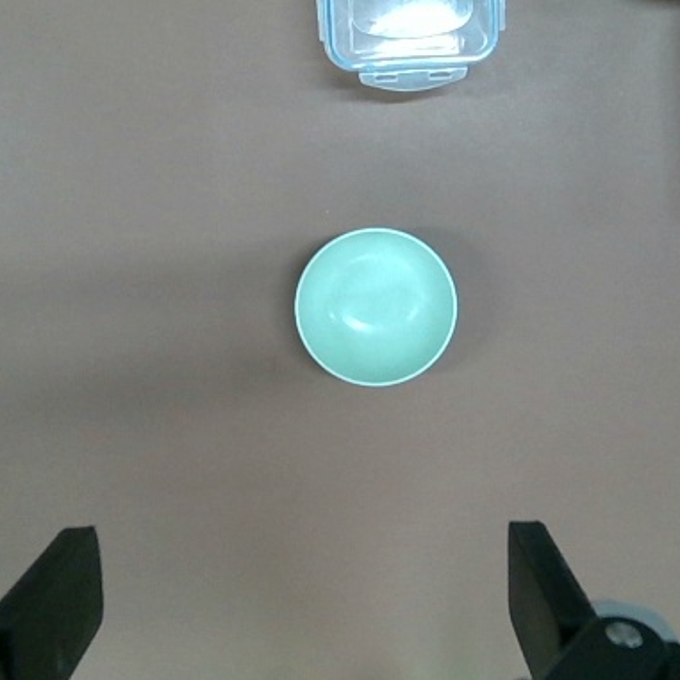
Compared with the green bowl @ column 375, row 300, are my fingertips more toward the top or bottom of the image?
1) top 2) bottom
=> 2)
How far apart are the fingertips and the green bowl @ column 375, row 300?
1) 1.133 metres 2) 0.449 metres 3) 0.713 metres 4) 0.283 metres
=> 2)
